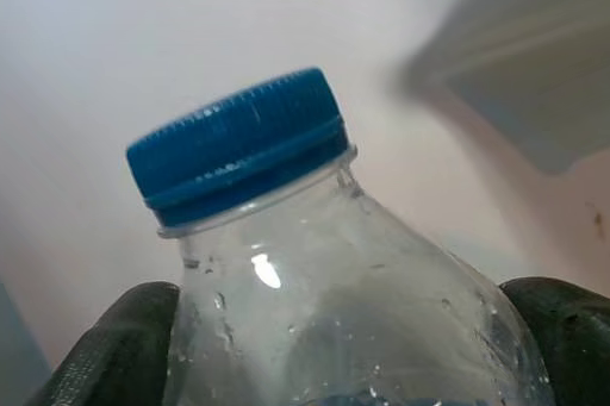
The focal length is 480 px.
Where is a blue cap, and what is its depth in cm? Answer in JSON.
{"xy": [238, 133], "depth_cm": 6.1}
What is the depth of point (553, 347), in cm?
7.6
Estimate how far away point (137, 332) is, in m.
0.073
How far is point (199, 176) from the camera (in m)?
0.062
